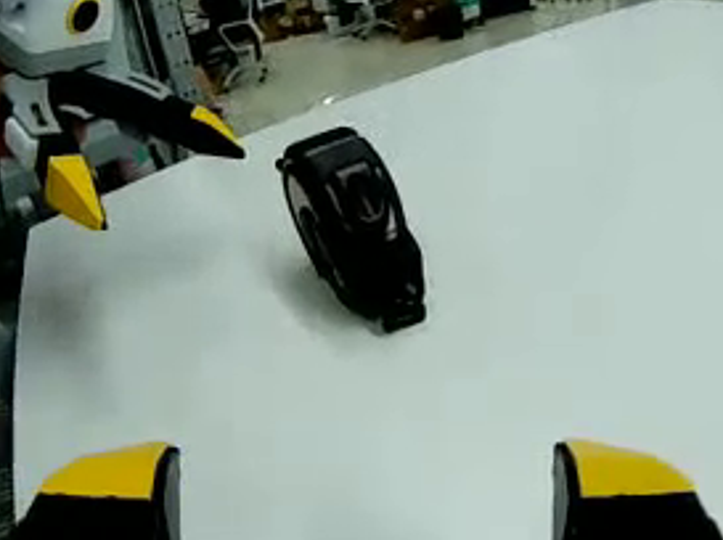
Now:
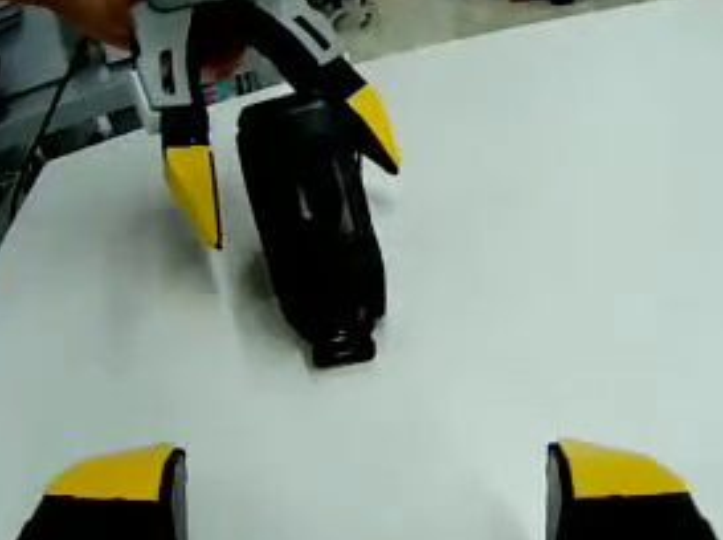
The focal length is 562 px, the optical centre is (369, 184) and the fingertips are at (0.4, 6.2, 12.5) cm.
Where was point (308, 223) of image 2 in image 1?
[369, 225]
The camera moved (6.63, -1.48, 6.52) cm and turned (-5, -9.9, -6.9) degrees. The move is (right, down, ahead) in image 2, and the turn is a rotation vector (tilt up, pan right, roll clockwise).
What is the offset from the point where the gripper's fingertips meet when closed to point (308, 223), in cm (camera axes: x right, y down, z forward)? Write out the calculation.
In image 1: (369, 225)
Lens distortion: small
With the camera's turn undone = (369, 225) rotated by (5, 9.9, 6.9) degrees = (465, 182)
Parallax in x = 465 − 308 = 157 px
Pixels from centre = 465 − 369 = 96 px
Depth = (focal length × move right − pixels from centre × move ahead) ÷ parallax = (562 × 6.63 − 96 × 6.52) ÷ 157 = (3726.06 − 625.92) ÷ 157 = 3100.14 ÷ 157 = 19.7 cm
Right of the camera = (x − centre x) × depth ÷ focal length = (308 − 369) × 19.7 ÷ 562 = -2.1 cm
Down from the camera = (y − centre y) × depth ÷ focal length = (223 − 184) × 19.7 ÷ 562 = 1.4 cm
From the fingertips = (right, down, depth) − fingertips = (-2.1, 1.4, 19.7) − (0.4, 6.2, 12.5) = (-2.5, -4.8, 7.2) cm
Would the fingertips close on that exact spot? no
